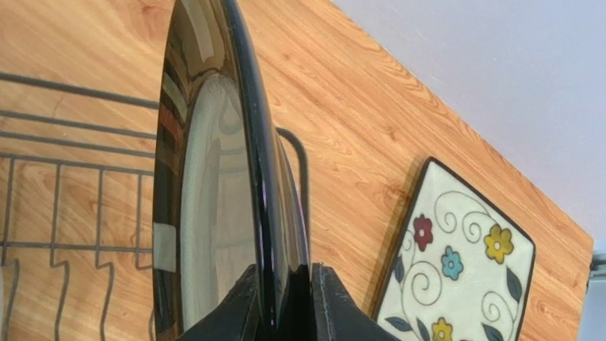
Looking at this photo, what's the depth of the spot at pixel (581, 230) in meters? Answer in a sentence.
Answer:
Looking through the camera, the spot at pixel (581, 230) is about 0.761 meters away.
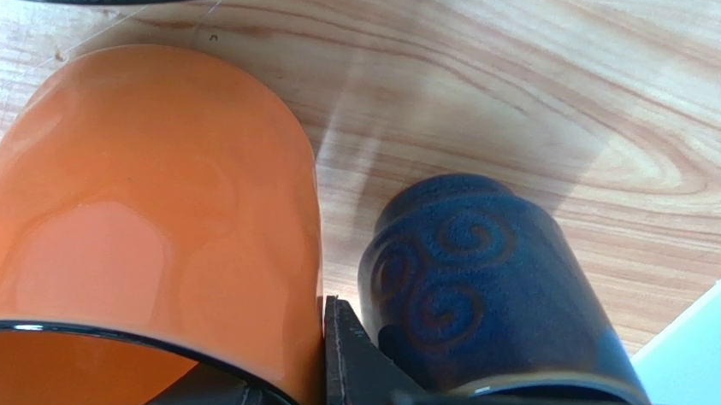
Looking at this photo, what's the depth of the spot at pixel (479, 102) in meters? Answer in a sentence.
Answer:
Looking through the camera, the spot at pixel (479, 102) is about 0.165 meters away.
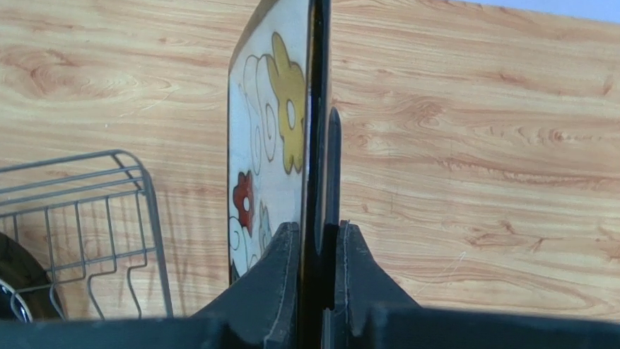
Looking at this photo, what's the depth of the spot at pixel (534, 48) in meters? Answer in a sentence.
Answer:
Looking through the camera, the spot at pixel (534, 48) is about 0.539 meters away.
